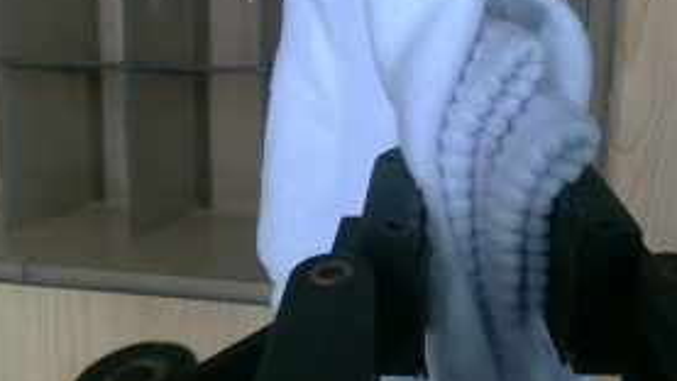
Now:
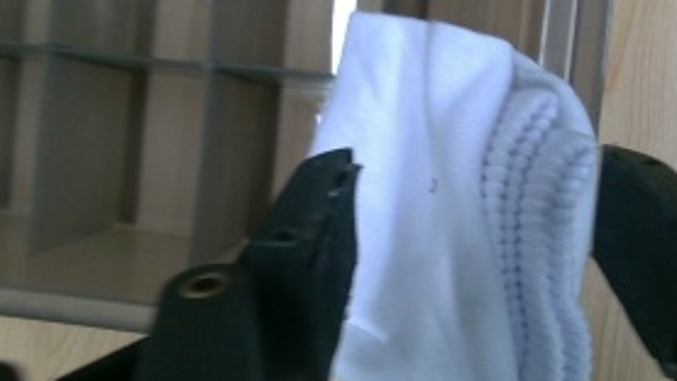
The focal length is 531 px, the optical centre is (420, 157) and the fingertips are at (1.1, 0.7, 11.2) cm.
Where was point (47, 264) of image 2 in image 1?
[146, 248]
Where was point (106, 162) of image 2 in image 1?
[181, 157]
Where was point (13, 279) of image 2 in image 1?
[120, 262]
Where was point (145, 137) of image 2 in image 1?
[211, 134]
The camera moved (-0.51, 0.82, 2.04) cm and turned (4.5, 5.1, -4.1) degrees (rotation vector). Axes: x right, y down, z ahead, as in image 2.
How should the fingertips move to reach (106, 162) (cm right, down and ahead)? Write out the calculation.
In image 1: (181, 157)
Lens distortion: small
With the camera's turn undone = (181, 157) rotated by (-4.5, -5.1, 4.1) degrees = (120, 180)
Parallax in y = 180 - 162 = 18 px
Pixels from centre = 180 - 157 = 23 px
Depth = (focal length * move down - pixels from centre * move ahead) / parallax = (531 * 0.82 - 23 * 2.04) / 18 = (435.42 - 46.92) / 18 = 388.5 / 18 = 21.6 cm
Right of the camera = (x - centre x) * depth / focal length = (106 - 420) * 21.6 / 531 = -12.8 cm
Down from the camera = (y - centre y) * depth / focal length = (162 - 157) * 21.6 / 531 = 0.2 cm
Offset = (right, down, depth) - fingertips = (-12.8, 0.2, 21.6) - (1.1, 0.7, 11.2) = (-13.9, -0.5, 10.4) cm
Between the fingers? no
